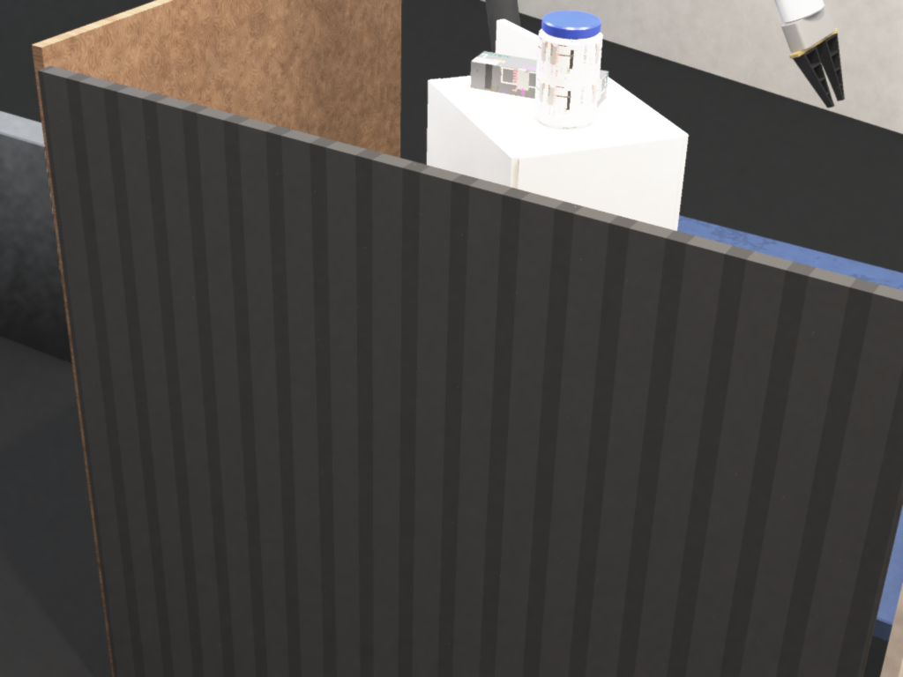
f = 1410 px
Q: does point x=649, y=96 sit further than 2.4 meters away from the lens
True or false?
A: True
Q: Please report the distance between the lens and the jar at x=568, y=70.
A: 1.8 meters
Q: Determine the additional camera distance of point x=444, y=113 over point x=784, y=541.
A: 0.6 meters
Q: What depth would a depth sensor at the camera report for point x=799, y=52?
A: 2.3 meters
Q: If I'm looking through this camera, how far away is point x=418, y=455?
A: 1.6 meters
Q: ok so point x=670, y=130 and point x=456, y=494, which one is further away from the camera in this shot
A: Point x=670, y=130
Q: How far from the jar at x=568, y=70 is point x=418, y=455?
A: 0.5 meters
